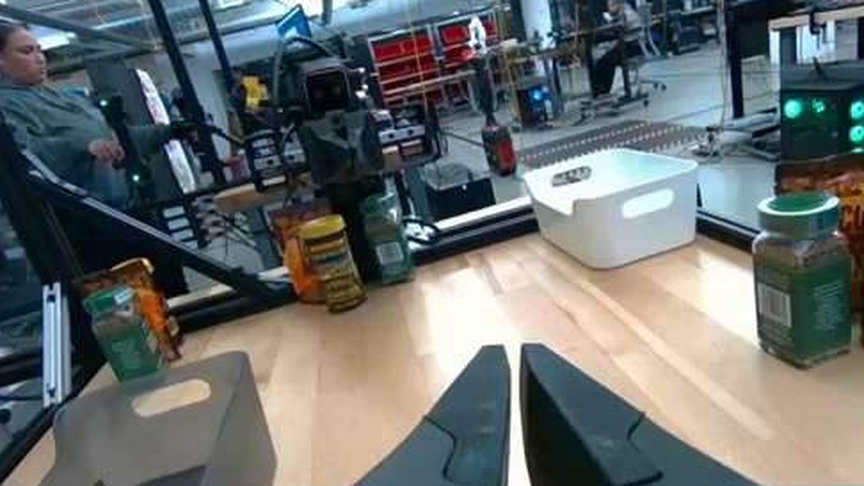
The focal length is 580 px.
If the gripper sweeps from the far left of the camera view to the far right, does it pass the green-lidded jar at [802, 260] after or before passing its current position? After.
Which half, bottom or top, does the green-lidded jar occupy after the frame is given a three-quarter turn clockwise? Top.
